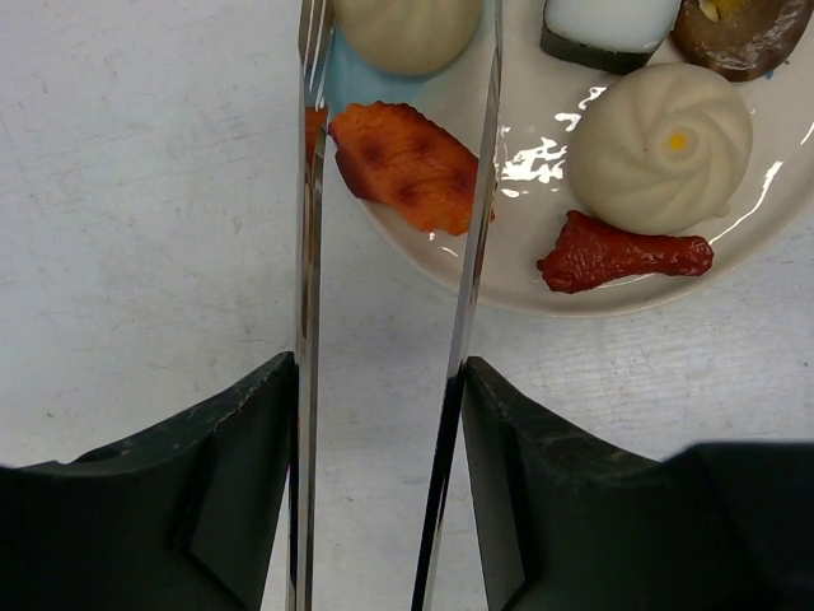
[request] Swinging the camera left or right would put the white dumpling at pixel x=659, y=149 farther from the centre of view. Which is it?
[reply] Left.
[request] Should a person facing the camera turn right to look at the white dumpling?
[reply] No.
[request] Would panning the wrist camera slightly left bring the plate at pixel x=547, y=89 nearer the image centre?
[reply] No.
